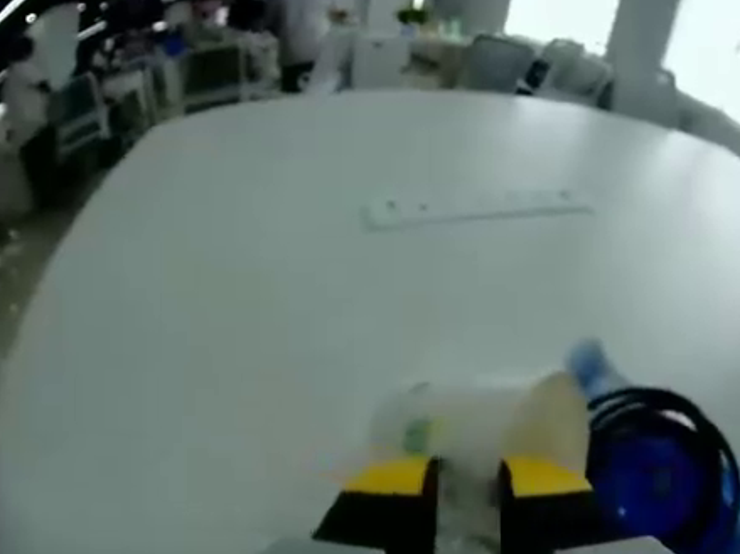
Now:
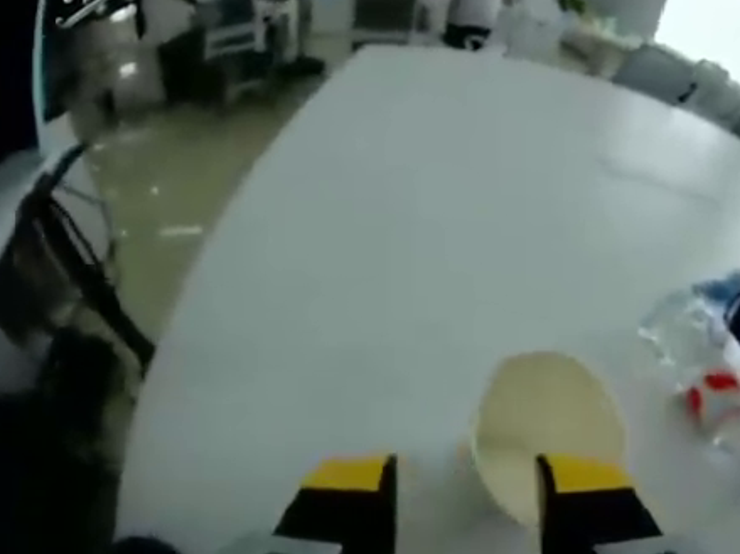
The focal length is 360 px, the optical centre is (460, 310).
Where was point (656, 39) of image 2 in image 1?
[506, 30]
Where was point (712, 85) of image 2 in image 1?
[566, 61]
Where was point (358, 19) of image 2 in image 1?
[191, 82]
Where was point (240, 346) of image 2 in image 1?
out of view
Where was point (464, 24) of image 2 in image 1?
[293, 63]
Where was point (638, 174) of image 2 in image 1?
[421, 211]
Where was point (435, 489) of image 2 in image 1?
out of view
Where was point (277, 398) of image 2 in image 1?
out of view
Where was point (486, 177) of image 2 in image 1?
[179, 311]
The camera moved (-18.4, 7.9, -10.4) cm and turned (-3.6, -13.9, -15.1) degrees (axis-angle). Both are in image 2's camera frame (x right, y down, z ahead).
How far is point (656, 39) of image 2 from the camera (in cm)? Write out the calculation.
Same point in image 1: (506, 30)
Lens distortion: too large to triangulate
Depth ≈ 277.1 cm
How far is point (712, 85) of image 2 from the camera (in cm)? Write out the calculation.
Same point in image 1: (566, 61)
Lens distortion: too large to triangulate
Depth ≈ 157.5 cm
